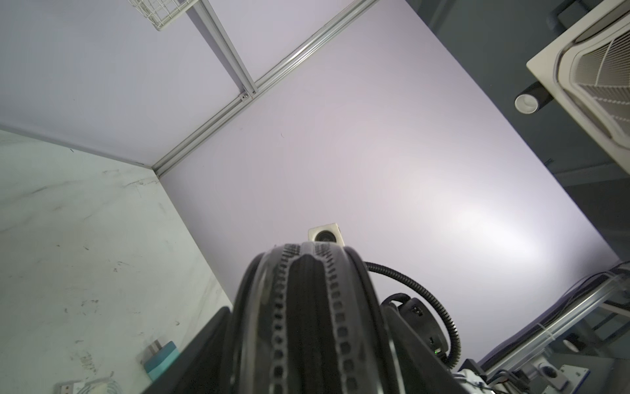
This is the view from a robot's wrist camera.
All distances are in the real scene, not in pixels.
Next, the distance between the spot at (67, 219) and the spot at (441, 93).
Approx. 0.930 metres.

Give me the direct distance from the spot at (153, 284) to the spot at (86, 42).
Approx. 0.419 metres.

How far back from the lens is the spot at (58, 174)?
Approx. 0.403 metres.

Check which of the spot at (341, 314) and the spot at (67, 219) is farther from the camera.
The spot at (67, 219).

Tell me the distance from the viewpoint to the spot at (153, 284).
Approx. 0.439 metres.

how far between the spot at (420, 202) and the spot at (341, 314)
Approx. 0.684 metres.

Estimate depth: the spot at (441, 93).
Approx. 0.682 metres.

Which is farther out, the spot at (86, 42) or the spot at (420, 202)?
The spot at (420, 202).

